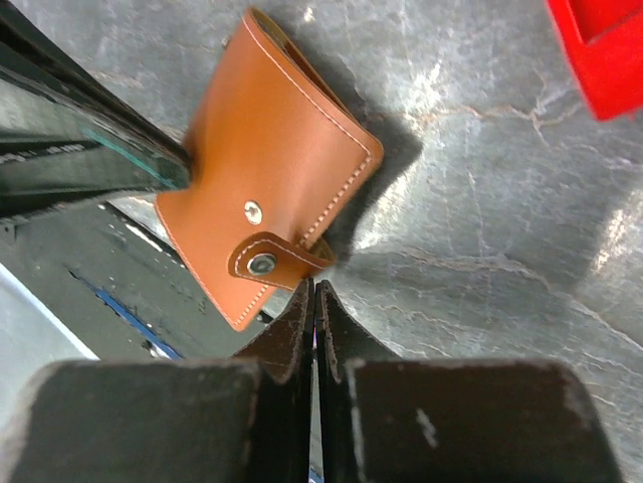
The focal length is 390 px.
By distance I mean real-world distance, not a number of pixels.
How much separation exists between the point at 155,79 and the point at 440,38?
13.7cm

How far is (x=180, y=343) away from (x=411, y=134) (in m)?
0.174

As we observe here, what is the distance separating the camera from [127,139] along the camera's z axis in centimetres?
14.2

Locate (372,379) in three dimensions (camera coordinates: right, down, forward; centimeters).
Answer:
(0.4, 1.2, 3.3)

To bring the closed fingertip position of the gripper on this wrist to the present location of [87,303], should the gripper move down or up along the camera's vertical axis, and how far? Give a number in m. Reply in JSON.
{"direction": "down", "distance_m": 0.024}

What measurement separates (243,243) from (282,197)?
0.023 meters

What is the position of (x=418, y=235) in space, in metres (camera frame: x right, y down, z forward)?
(0.034, -0.002, 0.137)

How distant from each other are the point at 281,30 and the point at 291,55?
0.050 feet

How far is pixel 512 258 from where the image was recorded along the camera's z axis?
0.402ft

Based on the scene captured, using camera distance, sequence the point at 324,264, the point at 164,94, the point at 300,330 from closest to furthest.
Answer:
the point at 300,330
the point at 324,264
the point at 164,94

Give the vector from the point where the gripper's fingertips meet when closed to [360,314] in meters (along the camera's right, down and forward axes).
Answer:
(0.018, 0.011, 0.009)

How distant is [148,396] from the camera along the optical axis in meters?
0.032

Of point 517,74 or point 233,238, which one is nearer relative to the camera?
point 517,74

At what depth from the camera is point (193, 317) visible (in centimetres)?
21.5

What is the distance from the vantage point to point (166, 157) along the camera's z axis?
0.499 feet

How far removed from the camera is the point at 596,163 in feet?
0.347

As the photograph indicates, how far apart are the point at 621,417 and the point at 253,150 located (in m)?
0.146

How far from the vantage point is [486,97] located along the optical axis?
0.116 m

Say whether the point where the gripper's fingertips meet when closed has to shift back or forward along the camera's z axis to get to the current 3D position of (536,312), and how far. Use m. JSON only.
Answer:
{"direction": "back", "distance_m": 0.027}

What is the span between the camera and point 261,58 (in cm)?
13.2

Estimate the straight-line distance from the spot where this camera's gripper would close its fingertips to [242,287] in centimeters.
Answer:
3.3

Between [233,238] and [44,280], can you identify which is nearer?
[233,238]

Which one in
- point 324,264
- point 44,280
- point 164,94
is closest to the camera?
point 324,264

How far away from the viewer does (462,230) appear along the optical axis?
0.129m

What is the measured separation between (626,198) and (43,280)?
0.352 metres

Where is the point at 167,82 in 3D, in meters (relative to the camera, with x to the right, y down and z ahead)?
(-0.072, -0.076, 0.185)
